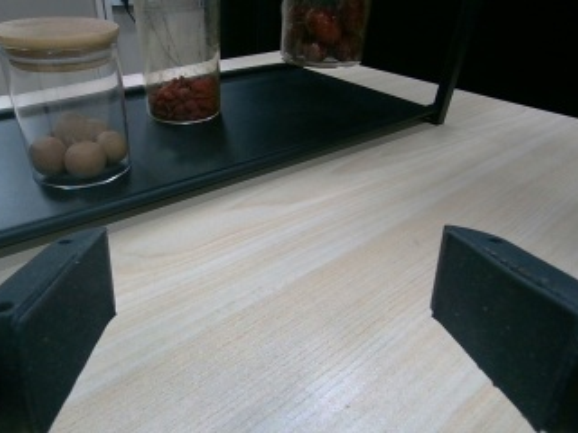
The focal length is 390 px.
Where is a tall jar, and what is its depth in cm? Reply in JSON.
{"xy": [56, 49], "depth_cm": 19.4}
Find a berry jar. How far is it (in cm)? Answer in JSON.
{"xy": [322, 22], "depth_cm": 28.3}
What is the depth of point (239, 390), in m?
0.140
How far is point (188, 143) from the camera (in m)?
0.299
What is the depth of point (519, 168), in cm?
28.6
